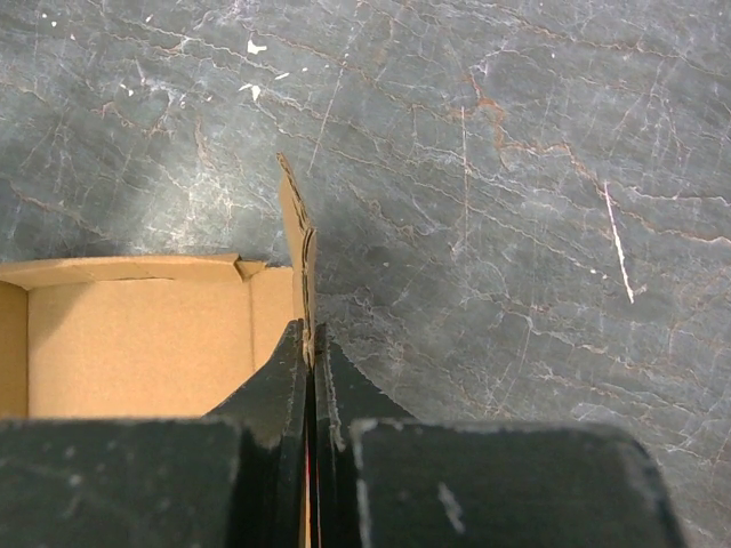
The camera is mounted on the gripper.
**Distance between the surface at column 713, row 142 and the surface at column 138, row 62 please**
32.4 cm

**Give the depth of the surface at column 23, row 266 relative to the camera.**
24.9 cm

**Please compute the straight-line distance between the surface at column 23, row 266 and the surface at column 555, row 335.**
29.5 cm

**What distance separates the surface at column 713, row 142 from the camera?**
29.0 cm

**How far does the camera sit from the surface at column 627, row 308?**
28.9 cm

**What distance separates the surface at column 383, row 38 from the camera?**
27.8 cm

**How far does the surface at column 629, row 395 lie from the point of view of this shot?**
28.9 cm

